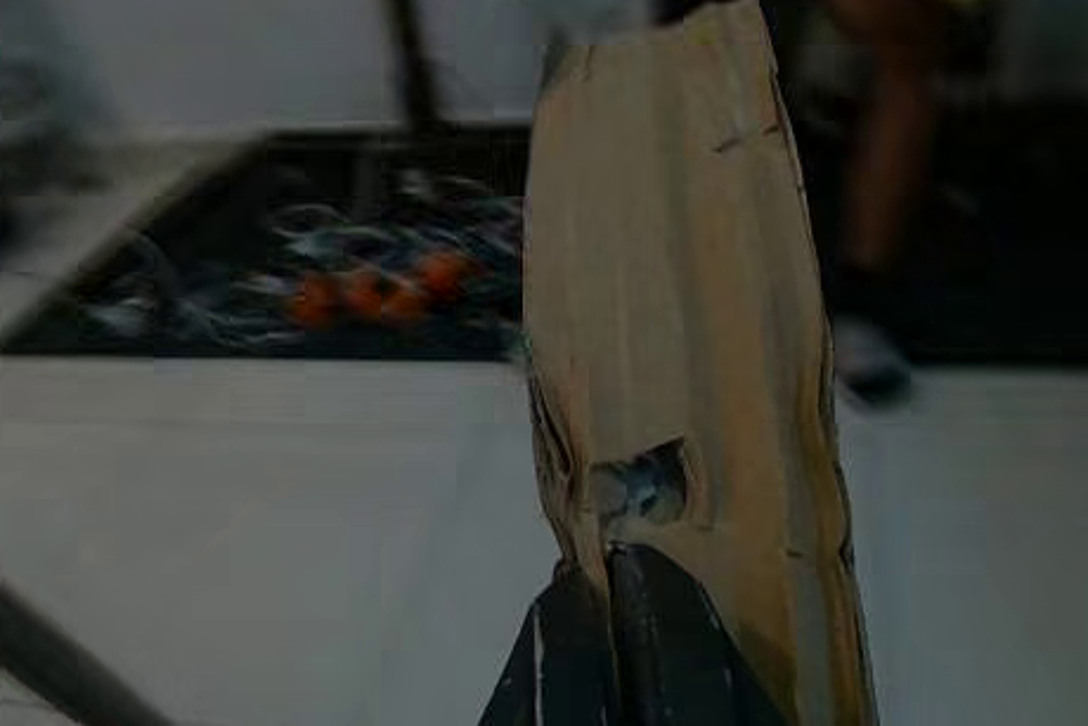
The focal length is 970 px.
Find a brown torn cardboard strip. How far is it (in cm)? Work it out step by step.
Pixel: (677, 325)
Endpoints: (539, 489), (837, 446)
Apparent size = sqrt((837 - 539)**2 + (489 - 446)**2) = 301 px
Real size ~ 4.0 cm
Distance = focal length * real size / apparent size = 970 * 4.0 / 301 = 12.9 cm
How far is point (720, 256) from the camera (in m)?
0.138
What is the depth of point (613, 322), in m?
0.137
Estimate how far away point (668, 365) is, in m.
0.132
